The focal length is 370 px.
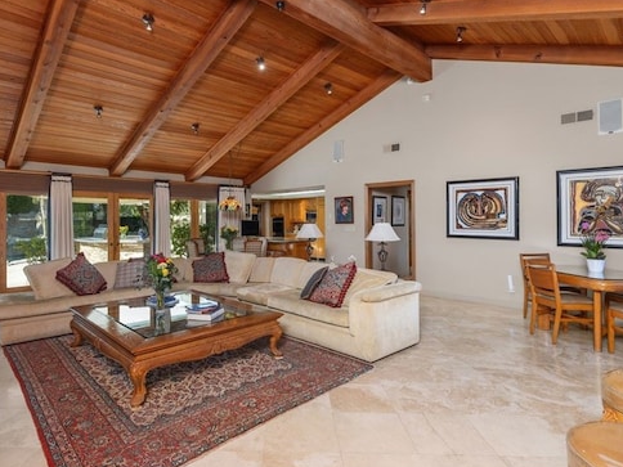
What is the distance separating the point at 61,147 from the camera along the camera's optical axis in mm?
6064

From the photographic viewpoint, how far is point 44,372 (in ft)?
10.1

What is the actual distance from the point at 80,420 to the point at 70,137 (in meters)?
5.18

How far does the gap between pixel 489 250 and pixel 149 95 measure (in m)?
5.67

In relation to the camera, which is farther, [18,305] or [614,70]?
[614,70]

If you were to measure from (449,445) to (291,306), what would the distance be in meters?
2.10

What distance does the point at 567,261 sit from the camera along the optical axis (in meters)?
5.26

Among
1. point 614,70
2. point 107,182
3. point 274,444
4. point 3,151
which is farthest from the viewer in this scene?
point 107,182

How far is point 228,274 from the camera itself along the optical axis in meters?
5.56

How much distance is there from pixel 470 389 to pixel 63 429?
2.90 m

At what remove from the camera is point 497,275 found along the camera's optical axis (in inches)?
231

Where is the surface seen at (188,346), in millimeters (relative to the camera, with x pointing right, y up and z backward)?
(-965, -874, -2829)

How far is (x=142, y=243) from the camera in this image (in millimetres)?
7850

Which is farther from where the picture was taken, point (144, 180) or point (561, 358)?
point (144, 180)

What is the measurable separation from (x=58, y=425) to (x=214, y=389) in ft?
3.41

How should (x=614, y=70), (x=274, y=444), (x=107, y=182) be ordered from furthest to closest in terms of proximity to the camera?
(x=107, y=182), (x=614, y=70), (x=274, y=444)

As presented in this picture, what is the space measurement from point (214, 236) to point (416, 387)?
701cm

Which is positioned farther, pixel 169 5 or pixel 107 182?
pixel 107 182

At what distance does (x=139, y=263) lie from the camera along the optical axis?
508cm

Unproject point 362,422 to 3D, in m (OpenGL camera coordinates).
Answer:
(0.31, -1.22, -2.50)

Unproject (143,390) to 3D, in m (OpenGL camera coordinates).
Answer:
(-1.20, -1.11, -2.58)

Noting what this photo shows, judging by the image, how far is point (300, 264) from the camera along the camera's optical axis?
5080 millimetres

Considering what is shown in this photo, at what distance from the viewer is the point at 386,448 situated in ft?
7.39
